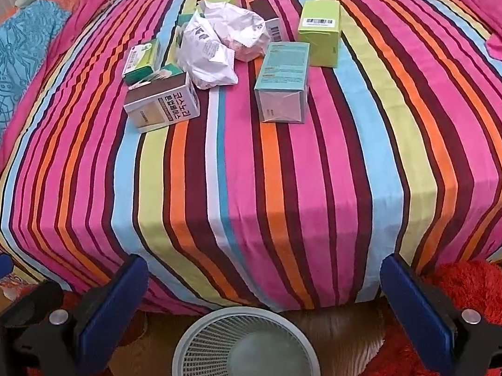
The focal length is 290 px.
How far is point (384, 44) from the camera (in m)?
0.351
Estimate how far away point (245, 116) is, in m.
0.308
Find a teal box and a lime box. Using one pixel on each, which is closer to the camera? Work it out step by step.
Teal box: at (283, 83), depth: about 25.9 cm
Lime box: at (321, 31), depth: about 29.3 cm
Compare the depths: 25.9 < 29.3
Closer to the camera: teal box
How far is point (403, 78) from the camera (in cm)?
30.9
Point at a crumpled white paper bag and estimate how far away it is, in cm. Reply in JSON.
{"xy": [217, 46], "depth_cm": 30.5}
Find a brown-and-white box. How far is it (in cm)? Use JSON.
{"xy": [160, 104], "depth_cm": 29.5}
